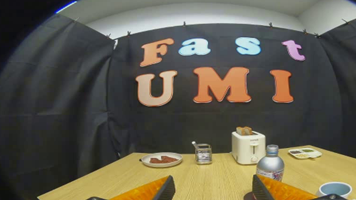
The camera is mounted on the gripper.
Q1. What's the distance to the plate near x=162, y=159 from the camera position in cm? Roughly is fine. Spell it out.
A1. seventy centimetres

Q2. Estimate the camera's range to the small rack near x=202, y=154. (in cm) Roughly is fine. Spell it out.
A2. sixty-two centimetres

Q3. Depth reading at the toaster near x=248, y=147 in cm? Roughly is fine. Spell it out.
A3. fifty-three centimetres

